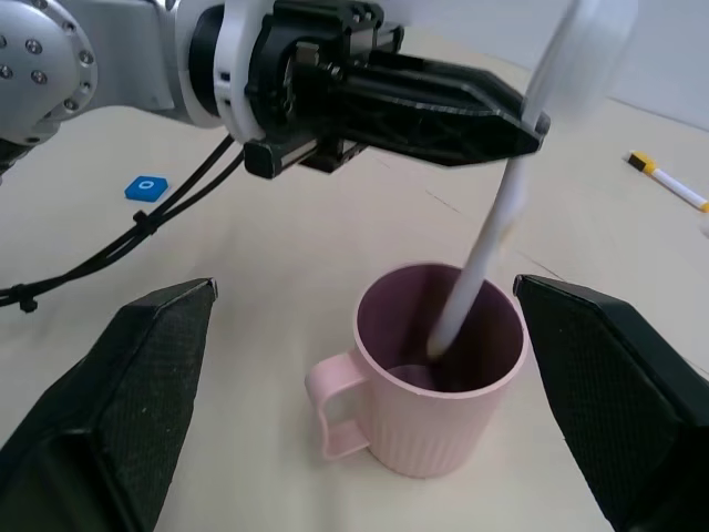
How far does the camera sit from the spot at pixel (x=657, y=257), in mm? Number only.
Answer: 370
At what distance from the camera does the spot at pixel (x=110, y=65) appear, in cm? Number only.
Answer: 16.8
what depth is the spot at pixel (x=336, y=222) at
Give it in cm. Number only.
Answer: 41.0
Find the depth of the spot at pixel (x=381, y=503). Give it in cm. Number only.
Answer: 22.8
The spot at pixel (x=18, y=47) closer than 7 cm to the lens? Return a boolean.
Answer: False
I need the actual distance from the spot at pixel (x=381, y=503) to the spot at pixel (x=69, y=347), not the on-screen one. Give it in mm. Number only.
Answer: 237
